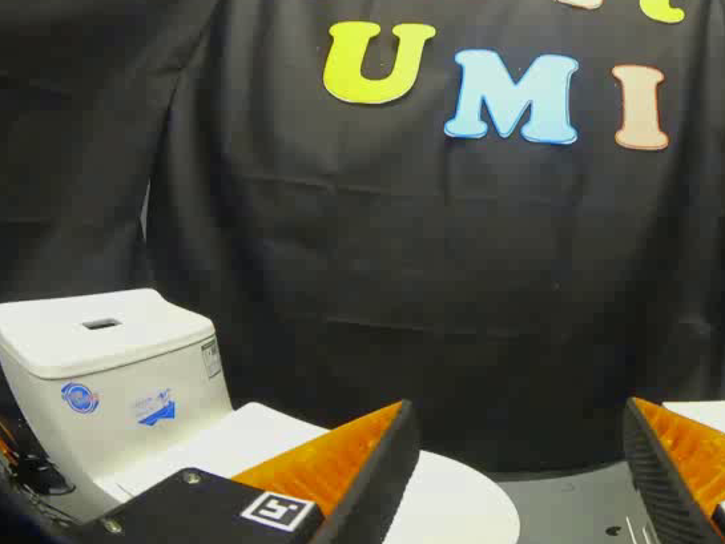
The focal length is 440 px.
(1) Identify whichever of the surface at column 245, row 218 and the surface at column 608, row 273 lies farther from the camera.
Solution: The surface at column 245, row 218.
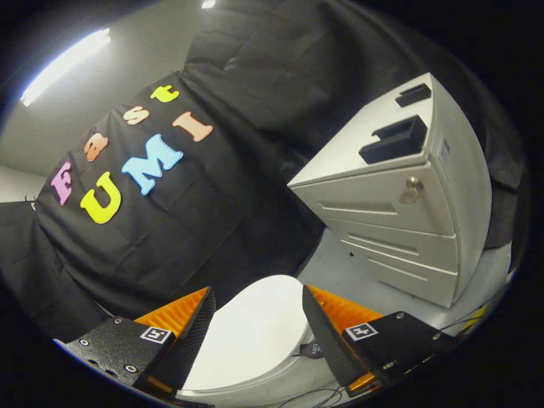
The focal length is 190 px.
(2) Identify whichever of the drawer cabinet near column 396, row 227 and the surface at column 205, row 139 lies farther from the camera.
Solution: The surface at column 205, row 139.
